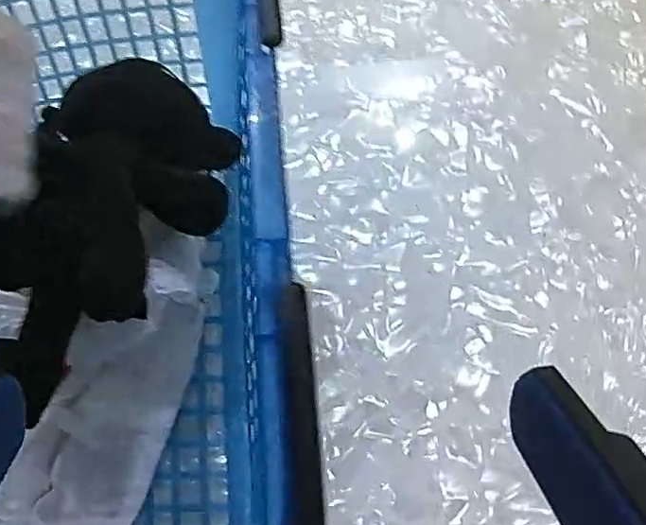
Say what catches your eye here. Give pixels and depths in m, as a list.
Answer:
- black plush toy (115, 185): 0.186 m
- blue basket (267, 15): 0.179 m
- white cloth (115, 412): 0.227 m

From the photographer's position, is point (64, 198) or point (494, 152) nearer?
point (64, 198)

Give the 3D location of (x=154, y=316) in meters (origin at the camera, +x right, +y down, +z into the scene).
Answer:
(-0.071, 0.024, 0.239)

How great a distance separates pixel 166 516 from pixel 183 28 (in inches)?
8.81

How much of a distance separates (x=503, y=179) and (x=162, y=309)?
7.69 inches

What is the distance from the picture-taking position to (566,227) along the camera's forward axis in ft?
0.981

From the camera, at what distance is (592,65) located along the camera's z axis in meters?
0.358

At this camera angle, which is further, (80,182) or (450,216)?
(450,216)

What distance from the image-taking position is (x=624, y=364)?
0.867 feet

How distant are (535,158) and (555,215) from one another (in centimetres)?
3.9

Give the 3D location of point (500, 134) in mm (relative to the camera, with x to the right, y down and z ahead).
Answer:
(106, -73, 326)

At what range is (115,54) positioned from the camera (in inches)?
10.23

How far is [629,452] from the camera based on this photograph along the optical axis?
0.080 meters

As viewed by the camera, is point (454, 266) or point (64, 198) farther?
point (454, 266)

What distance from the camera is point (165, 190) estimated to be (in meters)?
0.205

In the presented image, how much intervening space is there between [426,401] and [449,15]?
26.5cm

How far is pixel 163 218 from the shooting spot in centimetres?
21.2

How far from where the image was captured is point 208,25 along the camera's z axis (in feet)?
0.823
